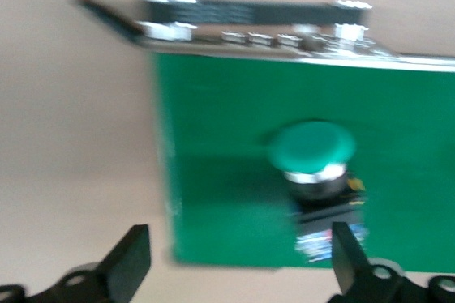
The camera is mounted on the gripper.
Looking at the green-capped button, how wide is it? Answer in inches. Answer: Best guess: 1.1 inches.
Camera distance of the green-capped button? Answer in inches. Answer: It's about 7.1 inches away.
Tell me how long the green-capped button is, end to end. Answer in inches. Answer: About 1.9 inches.
